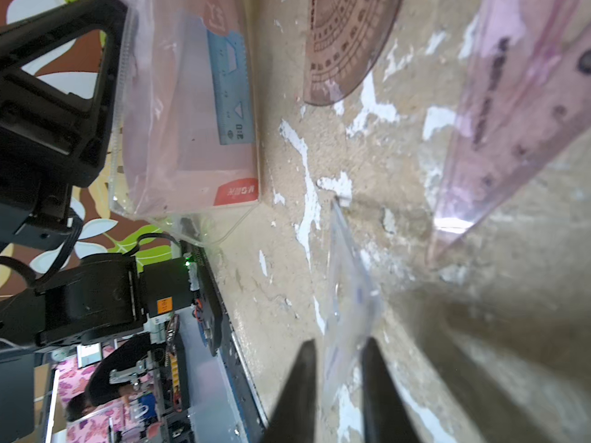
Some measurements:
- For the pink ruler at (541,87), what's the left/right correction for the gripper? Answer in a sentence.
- Compared with the fingertips, the pink ruler sits off to the side by 4.2 centimeters right.
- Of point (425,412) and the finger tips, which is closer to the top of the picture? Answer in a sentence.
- The finger tips are closer to the top edge than point (425,412).
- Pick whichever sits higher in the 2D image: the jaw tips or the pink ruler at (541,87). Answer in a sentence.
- The pink ruler at (541,87) is higher in the 2D image.
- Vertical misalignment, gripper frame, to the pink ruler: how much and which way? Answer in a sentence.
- To line the gripper up with the pink ruler in its own frame, it must move 7.6 centimeters up.
